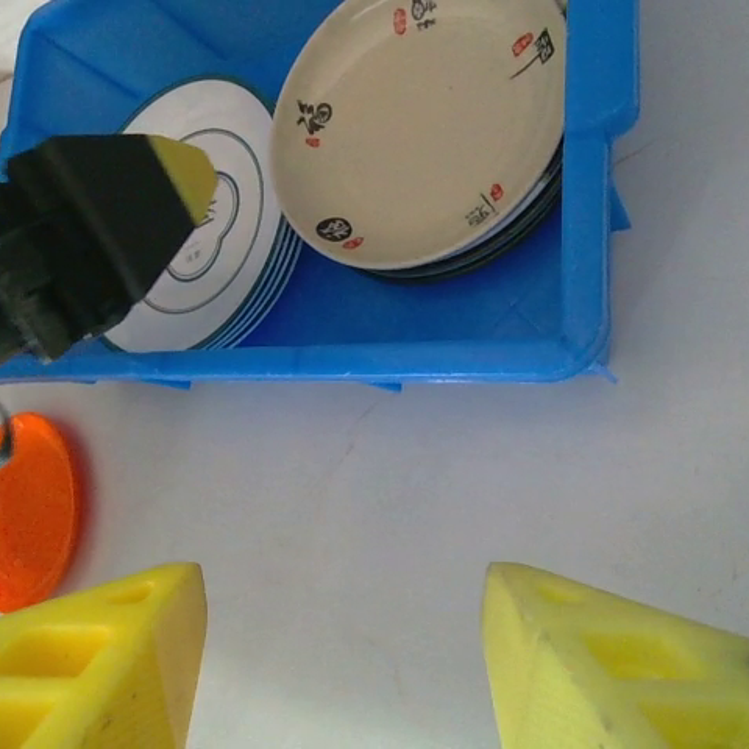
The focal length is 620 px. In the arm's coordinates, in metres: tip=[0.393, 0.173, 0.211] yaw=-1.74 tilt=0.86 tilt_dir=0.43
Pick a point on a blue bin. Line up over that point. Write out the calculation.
Blue bin: at (589, 203)
Where the gripper would land: (597, 537)
Gap right in the picture ≈ 0.023 m
Gap up in the picture ≈ 0.100 m
Picture right, in the arm's axes = (cos(yaw), sin(yaw)) = (cos(-1.74), sin(-1.74)) = (-0.168, -0.986)
Picture up, in the arm's axes = (-sin(yaw), cos(yaw)) = (0.986, -0.168)
Move = gap right * picture right + gap up * picture up = 0.023 * (-0.168, -0.986) + 0.100 * (0.986, -0.168) = (0.095, -0.039) m
Goal = tip + move = (0.393, 0.173) + (0.095, -0.039) = (0.488, 0.134) m
Distance to move = sqrt(0.095^2 + (-0.039)^2) = 0.103 m
Lined up to begin with (within 0.02 m)? 0.103 >= 0.02, so no
